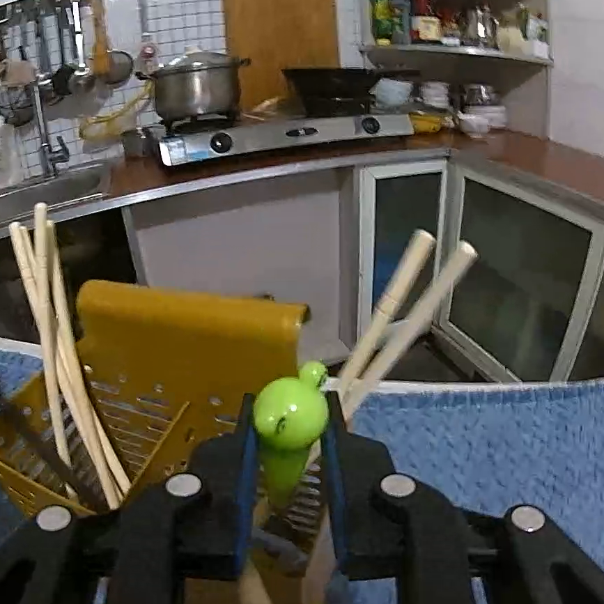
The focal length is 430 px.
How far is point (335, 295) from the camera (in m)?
1.33
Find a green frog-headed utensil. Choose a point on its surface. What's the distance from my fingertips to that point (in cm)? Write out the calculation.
Where the fingertips would meet: pixel (290, 411), depth ~ 12.9 cm
Green frog-headed utensil: pixel (292, 408), depth ~ 10.5 cm
Ahead = object depth - fingertip depth = 10.5 - 12.9 = -2.4 cm
Right of the fingertips ~ 0.0 cm
Down from the fingertips ~ -0.8 cm
Straight-line distance = sqrt(ahead**2 + right**2 + down**2) = sqrt((-2.4)**2 + 0.0**2 + (-0.8)**2) = 2.5 cm
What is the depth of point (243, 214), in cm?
108.2
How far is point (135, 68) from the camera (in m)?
1.22
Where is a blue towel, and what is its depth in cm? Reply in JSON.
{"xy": [593, 449], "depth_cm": 25.6}
